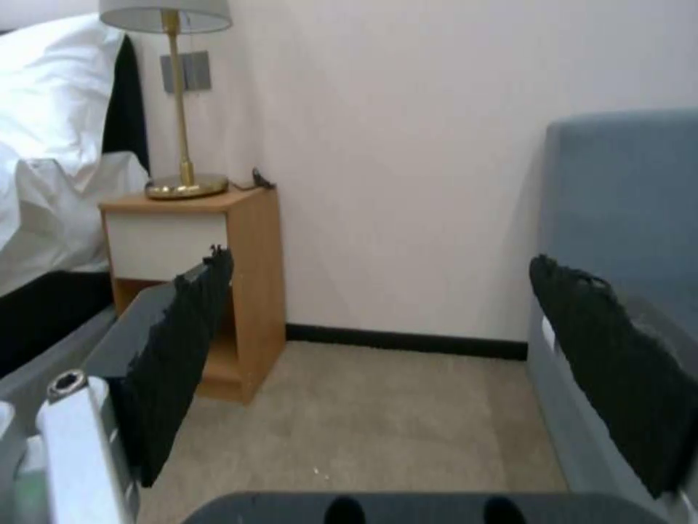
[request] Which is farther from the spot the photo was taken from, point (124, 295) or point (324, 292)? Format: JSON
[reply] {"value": "point (324, 292)"}
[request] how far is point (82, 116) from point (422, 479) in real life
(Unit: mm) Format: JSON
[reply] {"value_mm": 1221}
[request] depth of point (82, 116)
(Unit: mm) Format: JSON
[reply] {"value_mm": 1054}
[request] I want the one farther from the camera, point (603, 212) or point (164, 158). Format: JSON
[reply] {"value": "point (164, 158)"}
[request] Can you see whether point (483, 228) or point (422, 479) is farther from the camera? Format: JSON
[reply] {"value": "point (483, 228)"}
